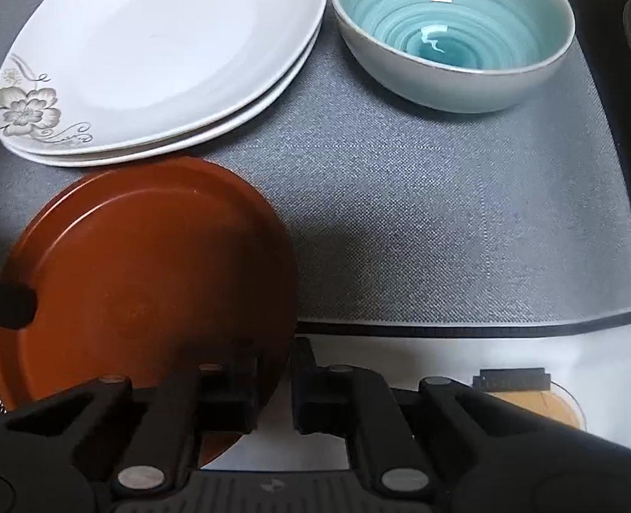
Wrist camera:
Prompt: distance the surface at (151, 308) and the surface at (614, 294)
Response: 196 millimeters

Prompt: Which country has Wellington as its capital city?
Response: New Zealand

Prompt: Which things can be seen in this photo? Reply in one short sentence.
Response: There are stacked white plates with a floral design, a bowl, a round reddish-brown dish or lid, a grey mat and a black gripper.

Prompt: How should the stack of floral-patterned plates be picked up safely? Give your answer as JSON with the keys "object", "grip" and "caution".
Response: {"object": "stack of plates", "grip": "lift one plate at a time, holding it firmly by the rim", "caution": "move slowly and keep it level, as it may chip or break"}

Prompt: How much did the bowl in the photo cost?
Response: Can't tell from the photo

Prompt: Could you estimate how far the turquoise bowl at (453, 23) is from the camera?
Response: 227 millimeters

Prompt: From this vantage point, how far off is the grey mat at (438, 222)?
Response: 187 millimeters

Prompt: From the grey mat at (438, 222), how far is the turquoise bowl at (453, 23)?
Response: 129 millimeters

